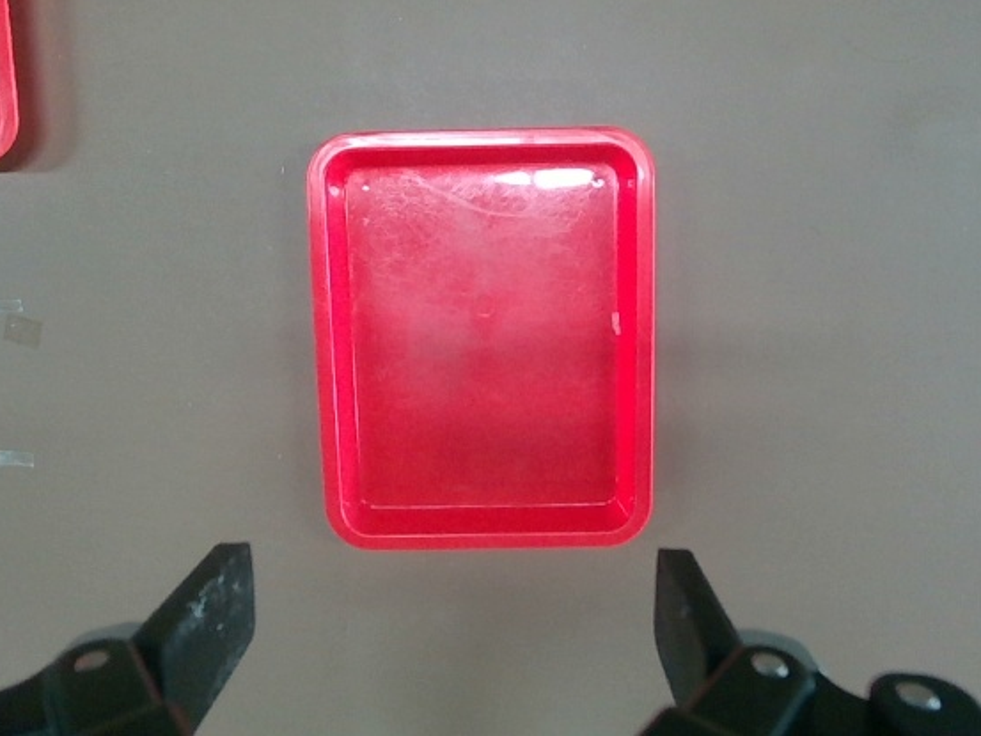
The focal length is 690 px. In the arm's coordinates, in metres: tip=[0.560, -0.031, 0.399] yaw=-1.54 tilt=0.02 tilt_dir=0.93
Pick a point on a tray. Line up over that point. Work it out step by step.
Tray: at (485, 337)
Going straight down, the gripper lands at: (498, 335)
Error right in the picture ≈ -0.010 m
Error up in the picture ≈ -0.001 m
Picture right, in the arm's axes = (cos(yaw), sin(yaw)) = (cos(-1.54), sin(-1.54)) = (0.031, -1.000)
Picture up, in the arm's axes = (-sin(yaw), cos(yaw)) = (1.000, 0.031)
Move = error right · picture right + error up · picture up = -0.010 · (0.031, -1.000) + (-0.001) · (1.000, 0.031) = (-0.001, 0.010) m
New position = tip + move = (0.560, -0.031) + (-0.001, 0.010) = (0.559, -0.021) m
Distance to move = √((-0.001)² + 0.010²) = 0.010 m
Lined up already (within 0.02 m)? 0.010 < 0.02, so yes
